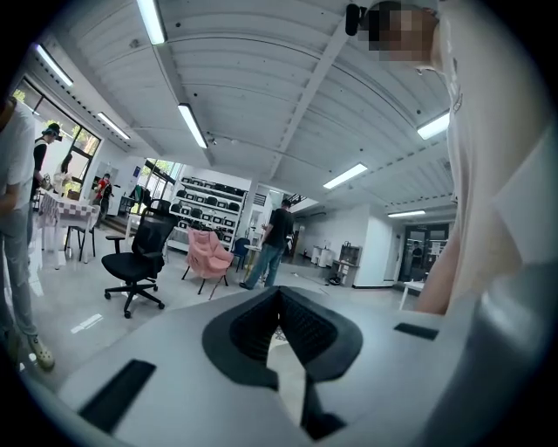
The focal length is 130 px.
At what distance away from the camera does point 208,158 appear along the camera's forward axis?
325.1 centimetres

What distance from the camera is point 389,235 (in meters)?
4.001

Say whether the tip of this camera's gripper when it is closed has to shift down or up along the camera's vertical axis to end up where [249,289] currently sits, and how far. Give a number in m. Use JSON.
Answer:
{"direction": "down", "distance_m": 1.149}

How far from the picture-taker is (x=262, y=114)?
1.785m

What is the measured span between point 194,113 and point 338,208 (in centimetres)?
538.8

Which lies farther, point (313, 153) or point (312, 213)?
point (312, 213)

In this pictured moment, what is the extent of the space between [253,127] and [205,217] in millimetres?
2479

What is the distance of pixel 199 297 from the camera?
152.1cm

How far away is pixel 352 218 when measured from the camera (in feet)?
14.493

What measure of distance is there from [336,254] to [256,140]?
4.585 m

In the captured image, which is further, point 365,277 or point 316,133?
point 365,277

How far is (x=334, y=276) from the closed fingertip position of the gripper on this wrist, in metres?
5.005

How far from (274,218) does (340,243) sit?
11.687 feet

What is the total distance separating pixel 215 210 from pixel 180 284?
7.040 feet

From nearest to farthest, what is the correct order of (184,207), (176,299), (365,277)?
(176,299)
(184,207)
(365,277)

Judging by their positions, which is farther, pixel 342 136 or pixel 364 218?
pixel 364 218

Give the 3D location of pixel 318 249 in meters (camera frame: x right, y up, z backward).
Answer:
(1.747, -1.096, -5.458)

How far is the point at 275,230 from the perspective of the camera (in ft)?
7.383

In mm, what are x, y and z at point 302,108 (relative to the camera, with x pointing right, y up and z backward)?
(330, 1518, -1395)

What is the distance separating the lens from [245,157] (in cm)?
321.0

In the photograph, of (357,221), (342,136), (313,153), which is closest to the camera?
(342,136)

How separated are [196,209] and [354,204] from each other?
16.848 ft

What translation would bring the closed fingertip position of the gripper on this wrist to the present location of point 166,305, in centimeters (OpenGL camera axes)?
(-127.8, -87.2, -97.2)

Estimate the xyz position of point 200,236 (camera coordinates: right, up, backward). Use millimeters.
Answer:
(-1371, -219, -2120)

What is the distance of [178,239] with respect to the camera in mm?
3550

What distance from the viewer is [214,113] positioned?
182.1cm

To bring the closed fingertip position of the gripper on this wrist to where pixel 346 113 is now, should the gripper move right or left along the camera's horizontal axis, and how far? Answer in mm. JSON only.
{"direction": "right", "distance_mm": 959}
